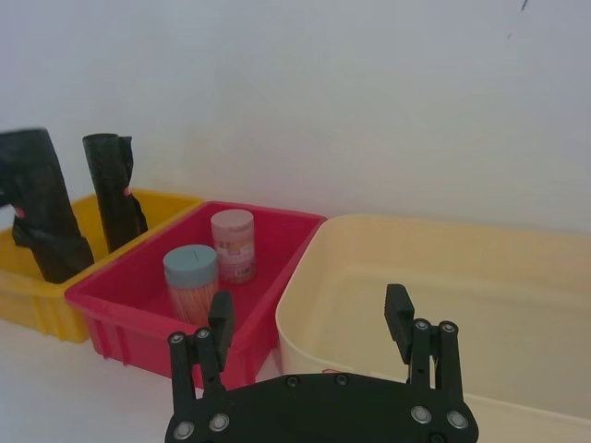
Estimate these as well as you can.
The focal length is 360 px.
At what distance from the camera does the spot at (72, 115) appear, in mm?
about 600 mm

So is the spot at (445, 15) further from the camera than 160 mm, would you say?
yes

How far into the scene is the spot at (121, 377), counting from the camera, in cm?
about 30.8 cm

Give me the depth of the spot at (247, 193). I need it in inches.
about 21.3 in

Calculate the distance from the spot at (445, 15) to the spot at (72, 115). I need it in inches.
about 22.7 in

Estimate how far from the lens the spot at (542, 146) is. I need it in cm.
about 38.4 cm

